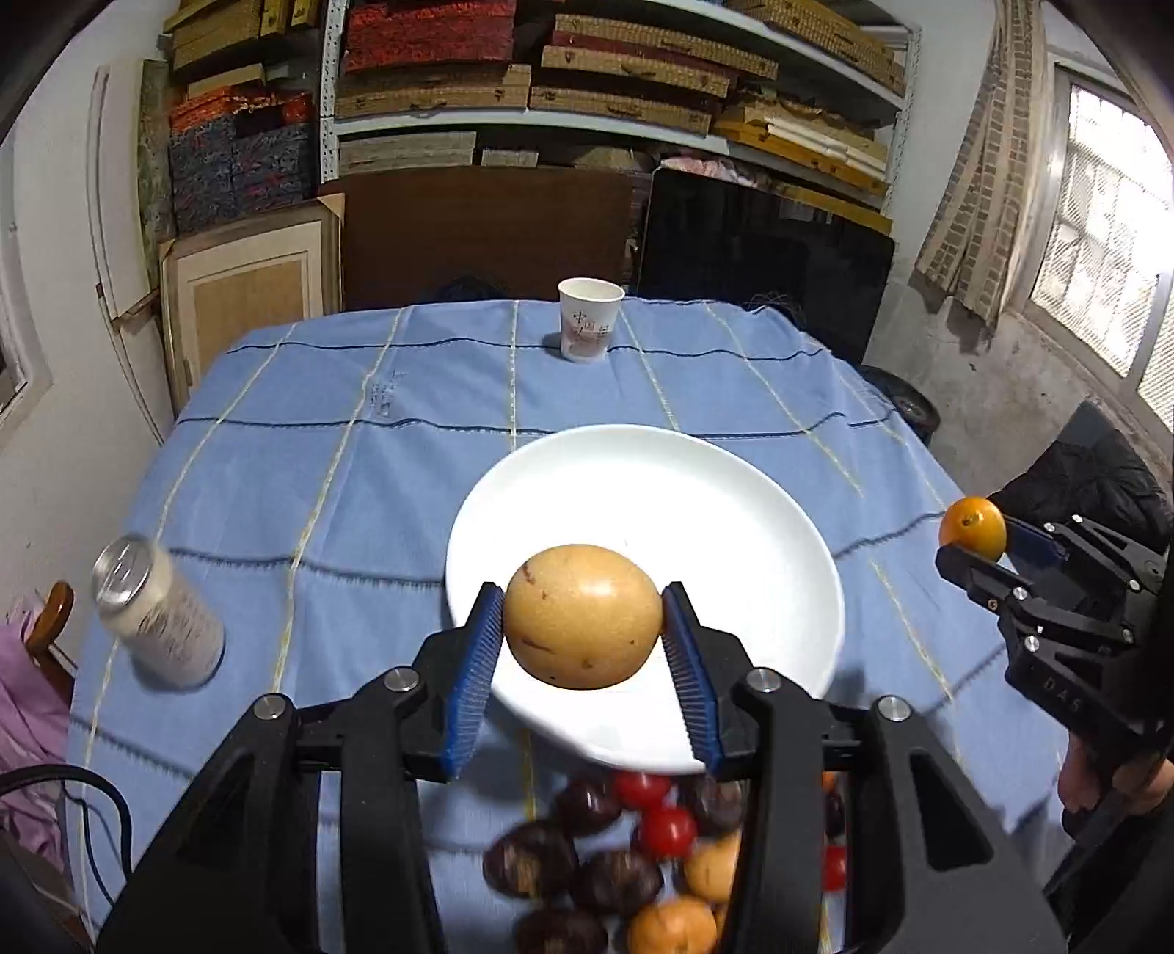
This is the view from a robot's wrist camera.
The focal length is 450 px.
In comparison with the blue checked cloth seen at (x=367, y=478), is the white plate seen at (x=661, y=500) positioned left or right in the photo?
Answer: Right.
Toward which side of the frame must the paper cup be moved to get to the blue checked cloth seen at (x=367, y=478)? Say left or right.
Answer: Left.
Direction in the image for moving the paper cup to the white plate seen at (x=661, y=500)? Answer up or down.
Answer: Down.
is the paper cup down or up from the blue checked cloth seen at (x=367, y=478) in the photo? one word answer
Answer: Up.
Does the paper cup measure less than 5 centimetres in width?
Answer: No.
